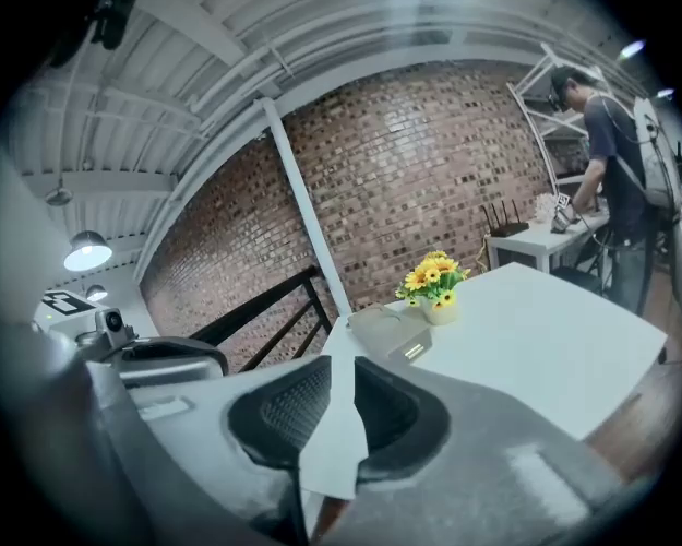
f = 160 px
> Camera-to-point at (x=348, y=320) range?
Approximately 0.527 m
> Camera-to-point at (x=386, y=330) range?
Approximately 0.388 m
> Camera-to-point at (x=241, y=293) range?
Approximately 1.646 m
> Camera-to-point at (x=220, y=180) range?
Approximately 1.386 m
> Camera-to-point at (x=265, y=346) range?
Approximately 0.708 m
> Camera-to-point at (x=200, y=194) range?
Approximately 1.486 m
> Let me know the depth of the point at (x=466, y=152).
Approximately 0.897 m
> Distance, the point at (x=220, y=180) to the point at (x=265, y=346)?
Approximately 1.750 m
